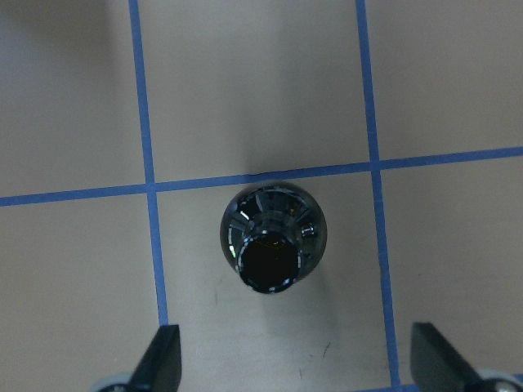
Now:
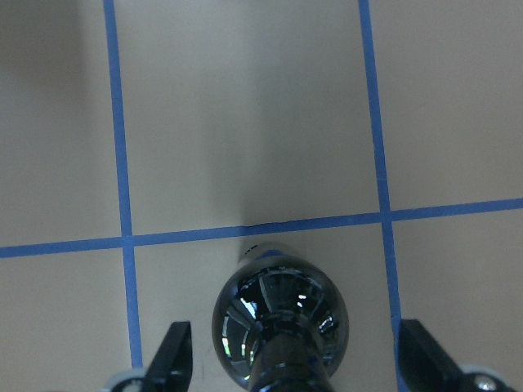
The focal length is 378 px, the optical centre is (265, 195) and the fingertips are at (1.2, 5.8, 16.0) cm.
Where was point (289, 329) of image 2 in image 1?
[277, 225]
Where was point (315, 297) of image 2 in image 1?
[302, 210]
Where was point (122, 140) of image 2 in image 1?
[145, 99]
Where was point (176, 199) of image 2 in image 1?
[192, 151]
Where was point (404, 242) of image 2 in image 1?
[391, 188]
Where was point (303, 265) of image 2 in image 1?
[296, 188]
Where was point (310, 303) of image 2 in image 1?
[297, 213]
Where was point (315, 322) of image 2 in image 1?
[299, 227]
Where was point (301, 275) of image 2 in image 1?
[292, 194]
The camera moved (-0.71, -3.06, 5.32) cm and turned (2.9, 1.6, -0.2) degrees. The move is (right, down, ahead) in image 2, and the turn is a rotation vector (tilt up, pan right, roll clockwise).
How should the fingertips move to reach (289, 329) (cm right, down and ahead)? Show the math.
In image 1: (277, 225)
Lens distortion: small
Without the rotation = (277, 225) rotated by (-2.9, -1.6, 0.2) degrees = (266, 244)
Parallax in y = 244 - 329 = -85 px
Pixels from centre = 244 - 195 = 49 px
Depth = (focal length × move down - pixels from centre × move ahead) / parallax = (378 × (-3.06) - 49 × 5.32) / (-85) = (-1156.68 - 260.68) / (-85) = -1417.36 / (-85) = 16.7 cm
Right of the camera = (x - centre x) × depth / focal length = (289 - 265) × 16.7 / 378 = 1.1 cm
Down from the camera = (y - centre y) × depth / focal length = (329 - 195) × 16.7 / 378 = 5.9 cm
From the fingertips = (right, down, depth) - fingertips = (1.1, 5.9, 16.7) - (1.2, 5.8, 16.0) = (-0.1, 0.1, 0.7) cm
Between the fingers? maybe
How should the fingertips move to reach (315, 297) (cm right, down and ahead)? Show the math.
In image 1: (302, 210)
Lens distortion: small
Without the rotation = (302, 210) rotated by (-2.9, -1.6, 0.2) degrees = (291, 229)
Parallax in y = 229 - 297 = -68 px
Pixels from centre = 229 - 195 = 34 px
Depth = (focal length × move down - pixels from centre × move ahead) / parallax = (378 × (-3.06) - 34 × 5.32) / (-68) = (-1156.68 - 180.88) / (-68) = -1337.56 / (-68) = 19.7 cm
Right of the camera = (x - centre x) × depth / focal length = (315 - 265) × 19.7 / 378 = 2.6 cm
Down from the camera = (y - centre y) × depth / focal length = (297 - 195) × 19.7 / 378 = 5.3 cm
From the fingertips = (right, down, depth) - fingertips = (2.6, 5.3, 19.7) - (1.2, 5.8, 16.0) = (1.4, -0.5, 3.7) cm
Between the fingers? no
